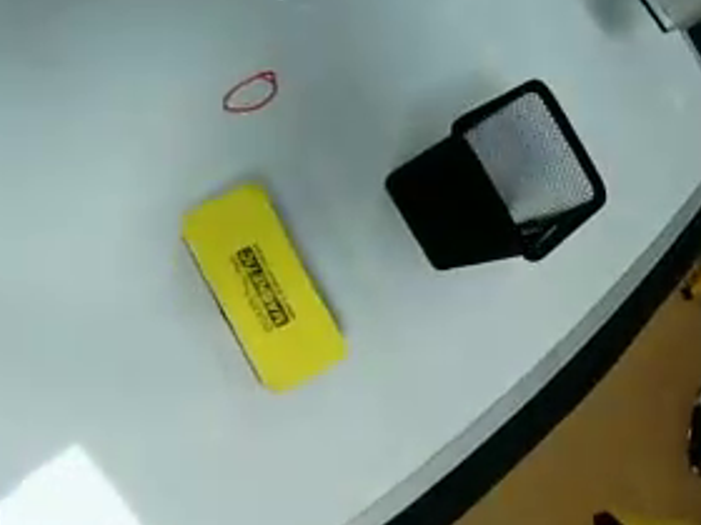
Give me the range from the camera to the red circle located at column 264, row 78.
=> 31.6cm.
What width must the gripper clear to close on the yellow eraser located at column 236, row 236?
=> 5.0cm.
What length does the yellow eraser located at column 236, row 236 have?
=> 11.0cm.
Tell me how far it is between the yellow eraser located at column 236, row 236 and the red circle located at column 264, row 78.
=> 11.3cm.
